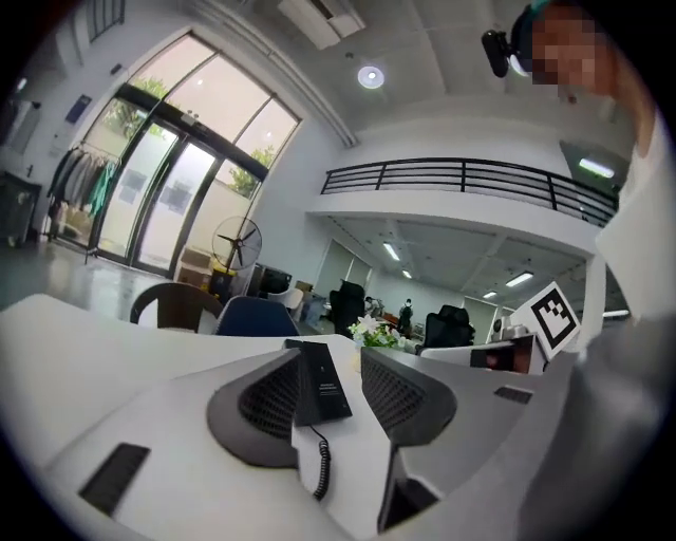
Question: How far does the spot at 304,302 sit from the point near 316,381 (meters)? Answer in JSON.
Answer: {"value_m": 3.32}

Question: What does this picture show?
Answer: It shows a wide-angle view from a gripper reaching towards a black object with a coiled cord on a white table in a large, high-ceilinged room.

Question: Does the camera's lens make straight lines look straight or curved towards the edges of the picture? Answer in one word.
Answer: Curved

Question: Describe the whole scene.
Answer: A gripper with two dark, ridged fingers is over a white table, with a black rectangular object and a coiled cord between them. Behind the table are chairs, white flowers, a standing fan and a rack of clothes near tall glass doors. A balcony with a black railing runs above the back of the room, and a person with a blurred-out face is at the upper right.

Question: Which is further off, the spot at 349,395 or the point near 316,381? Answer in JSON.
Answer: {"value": "spot at 349,395"}

